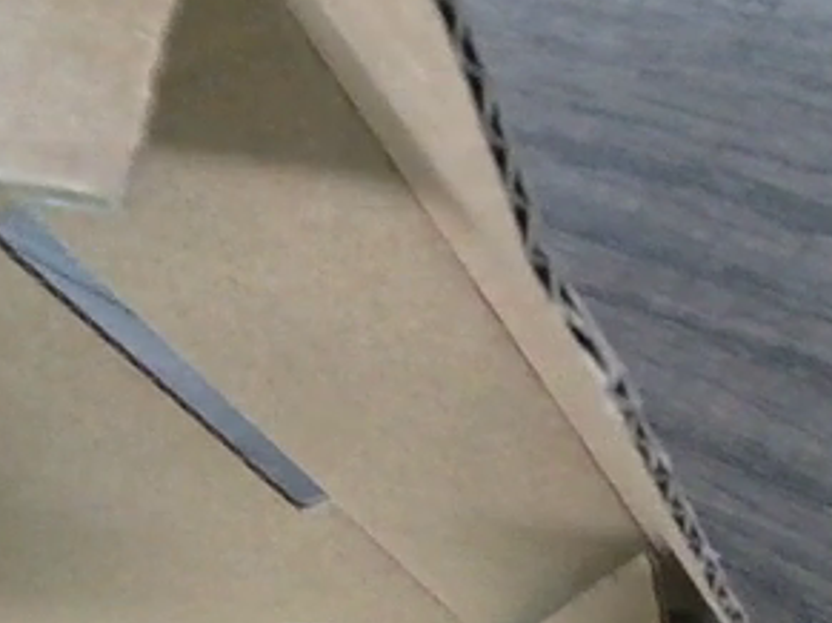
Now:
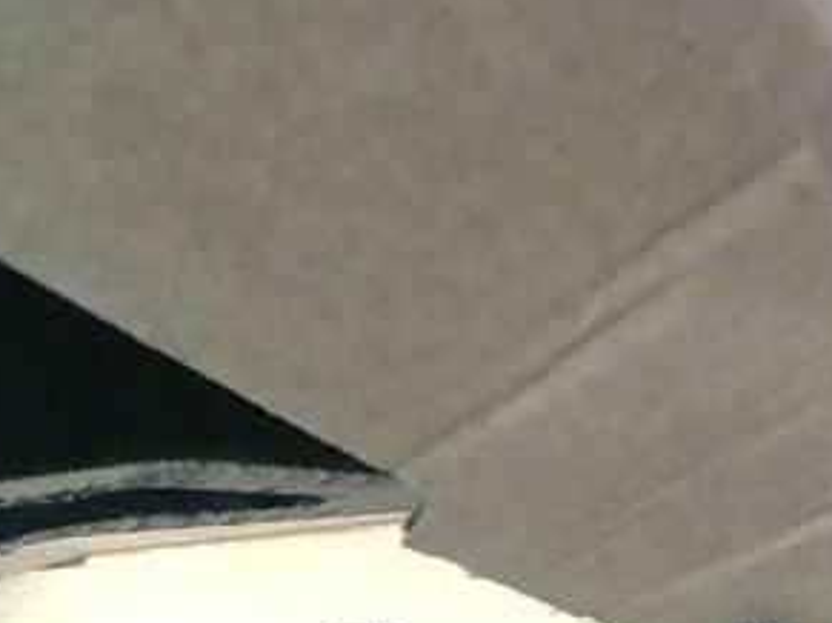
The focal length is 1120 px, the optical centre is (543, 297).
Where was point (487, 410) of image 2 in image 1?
moved
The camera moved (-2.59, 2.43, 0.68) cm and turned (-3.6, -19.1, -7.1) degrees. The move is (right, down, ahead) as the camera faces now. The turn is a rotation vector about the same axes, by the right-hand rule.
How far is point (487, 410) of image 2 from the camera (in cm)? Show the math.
Match in image 1: it moved, so can't triangulate
Depth by eye ≈ 6.7 cm
